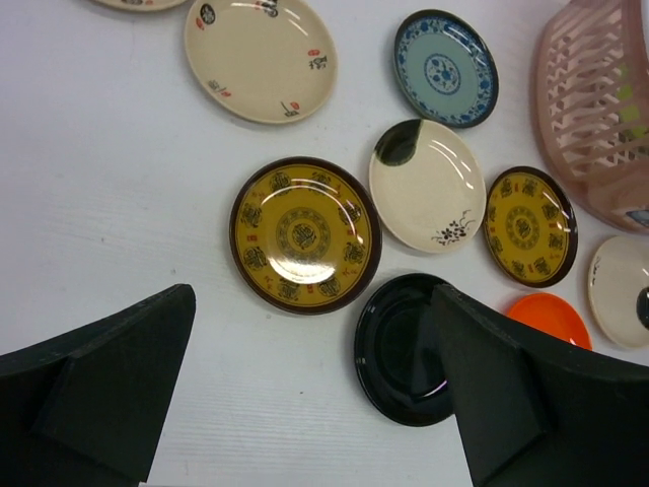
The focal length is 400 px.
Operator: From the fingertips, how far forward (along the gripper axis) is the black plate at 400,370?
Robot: 2.9 inches.
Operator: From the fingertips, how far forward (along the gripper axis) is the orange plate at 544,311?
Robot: 6.2 inches.
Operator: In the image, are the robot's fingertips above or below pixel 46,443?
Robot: Above.
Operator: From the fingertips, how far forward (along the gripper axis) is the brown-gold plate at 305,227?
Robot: 6.9 inches.
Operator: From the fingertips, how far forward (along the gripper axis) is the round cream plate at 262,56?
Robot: 12.2 inches.
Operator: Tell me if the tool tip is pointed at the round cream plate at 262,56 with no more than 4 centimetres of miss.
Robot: No.
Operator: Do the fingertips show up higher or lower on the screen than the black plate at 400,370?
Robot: Higher.
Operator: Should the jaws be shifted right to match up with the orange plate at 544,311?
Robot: Yes.
